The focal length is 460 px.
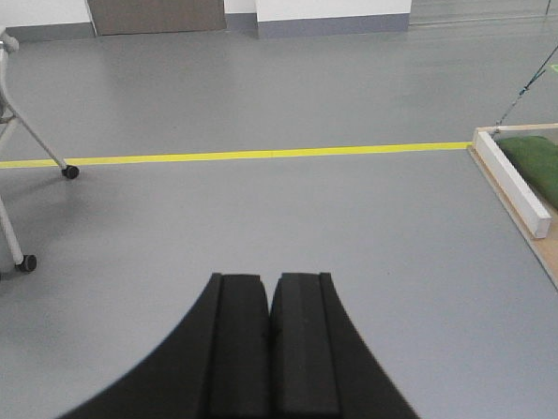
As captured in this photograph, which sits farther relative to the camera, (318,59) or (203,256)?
(318,59)

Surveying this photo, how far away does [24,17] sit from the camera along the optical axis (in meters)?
3.215

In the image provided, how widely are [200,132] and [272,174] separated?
49.5cm

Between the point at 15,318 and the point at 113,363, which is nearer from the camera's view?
the point at 113,363

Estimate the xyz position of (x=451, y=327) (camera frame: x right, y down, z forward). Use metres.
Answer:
(0.426, 0.292, 1.178)

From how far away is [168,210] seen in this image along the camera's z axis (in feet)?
5.309

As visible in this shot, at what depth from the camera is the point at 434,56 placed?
2585 millimetres

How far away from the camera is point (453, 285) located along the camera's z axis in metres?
1.282

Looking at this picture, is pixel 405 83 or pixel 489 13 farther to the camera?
pixel 489 13

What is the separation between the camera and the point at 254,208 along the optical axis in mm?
1595

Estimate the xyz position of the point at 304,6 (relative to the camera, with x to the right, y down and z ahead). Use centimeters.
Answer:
(16.1, -130.0, 292.0)

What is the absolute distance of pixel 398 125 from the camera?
2.004 m

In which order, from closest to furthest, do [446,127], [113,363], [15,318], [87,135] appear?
1. [113,363]
2. [15,318]
3. [446,127]
4. [87,135]

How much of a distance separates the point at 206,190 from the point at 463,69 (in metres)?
1.570

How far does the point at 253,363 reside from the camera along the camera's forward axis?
0.340ft

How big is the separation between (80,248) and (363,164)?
104.0cm

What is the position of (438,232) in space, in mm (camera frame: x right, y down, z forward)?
(490, 71, 1447)

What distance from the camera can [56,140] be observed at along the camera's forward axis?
6.820 ft

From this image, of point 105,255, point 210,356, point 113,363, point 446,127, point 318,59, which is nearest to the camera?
point 210,356

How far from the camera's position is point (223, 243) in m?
1.467

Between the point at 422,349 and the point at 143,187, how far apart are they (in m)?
1.120

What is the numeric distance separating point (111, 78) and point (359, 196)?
175.3cm

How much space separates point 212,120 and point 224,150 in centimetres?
28.9
